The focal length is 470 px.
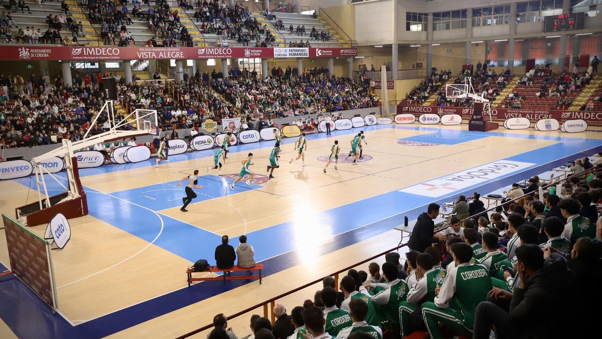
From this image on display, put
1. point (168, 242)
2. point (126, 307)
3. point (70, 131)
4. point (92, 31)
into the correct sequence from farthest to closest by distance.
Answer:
point (92, 31), point (70, 131), point (168, 242), point (126, 307)

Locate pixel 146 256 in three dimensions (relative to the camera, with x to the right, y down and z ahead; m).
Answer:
(-4.21, 2.37, 12.91)

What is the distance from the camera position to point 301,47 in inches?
1795

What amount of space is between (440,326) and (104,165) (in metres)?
25.0

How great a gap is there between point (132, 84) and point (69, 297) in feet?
86.6

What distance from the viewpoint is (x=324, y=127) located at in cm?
3831

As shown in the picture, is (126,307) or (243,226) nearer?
(126,307)

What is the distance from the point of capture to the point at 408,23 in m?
49.4

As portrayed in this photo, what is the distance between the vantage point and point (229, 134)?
2791 centimetres

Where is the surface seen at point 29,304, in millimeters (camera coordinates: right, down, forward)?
(-5958, 2949, 10406)

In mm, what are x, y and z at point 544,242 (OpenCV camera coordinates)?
(3990, 1194, 7789)

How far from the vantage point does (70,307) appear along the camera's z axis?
10.2 metres

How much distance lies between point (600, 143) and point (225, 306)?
26.5 m

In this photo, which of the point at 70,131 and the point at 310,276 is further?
the point at 70,131

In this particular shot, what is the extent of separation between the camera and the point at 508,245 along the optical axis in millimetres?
7012

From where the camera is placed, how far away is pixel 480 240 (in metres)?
8.74

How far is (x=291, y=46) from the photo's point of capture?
4491cm

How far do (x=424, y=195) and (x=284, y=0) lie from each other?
47509mm

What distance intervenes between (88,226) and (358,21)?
41.8m

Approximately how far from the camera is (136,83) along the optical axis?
122 ft

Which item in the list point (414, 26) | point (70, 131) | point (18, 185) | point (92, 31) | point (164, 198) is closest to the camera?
point (164, 198)

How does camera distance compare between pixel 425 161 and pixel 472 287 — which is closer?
pixel 472 287

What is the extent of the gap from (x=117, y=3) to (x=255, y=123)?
14585 millimetres
